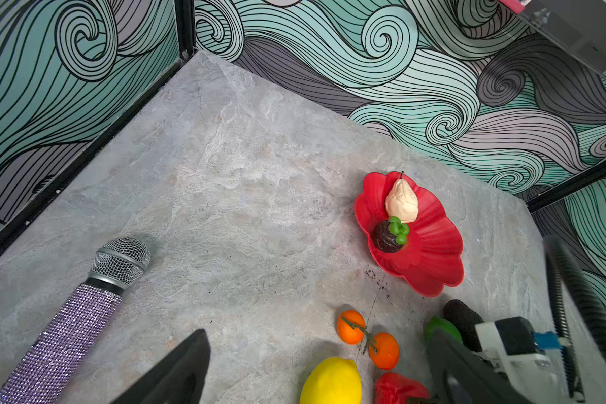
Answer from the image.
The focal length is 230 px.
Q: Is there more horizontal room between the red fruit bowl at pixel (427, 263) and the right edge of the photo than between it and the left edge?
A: no
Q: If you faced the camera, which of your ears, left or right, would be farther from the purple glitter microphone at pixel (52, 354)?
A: left
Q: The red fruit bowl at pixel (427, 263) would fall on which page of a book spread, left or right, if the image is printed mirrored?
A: left
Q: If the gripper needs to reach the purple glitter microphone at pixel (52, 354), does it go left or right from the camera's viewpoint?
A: left
